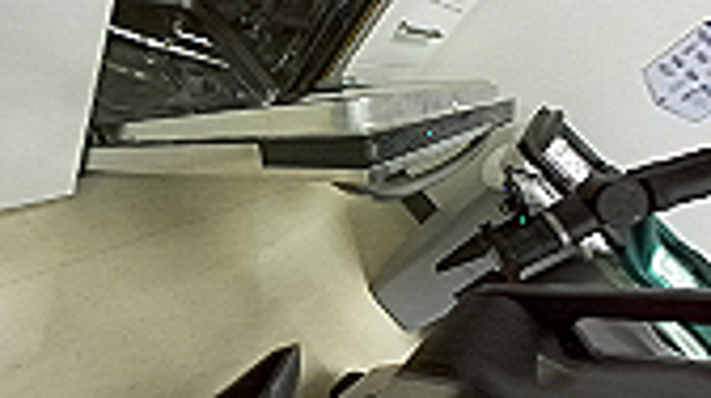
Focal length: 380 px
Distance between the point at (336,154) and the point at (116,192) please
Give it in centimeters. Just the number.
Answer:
81.3
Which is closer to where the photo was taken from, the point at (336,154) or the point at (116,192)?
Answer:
point at (336,154)
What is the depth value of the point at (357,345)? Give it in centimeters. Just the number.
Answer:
110.0
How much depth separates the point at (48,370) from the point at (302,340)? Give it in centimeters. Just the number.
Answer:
30.4
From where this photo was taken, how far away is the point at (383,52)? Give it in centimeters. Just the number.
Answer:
118.5
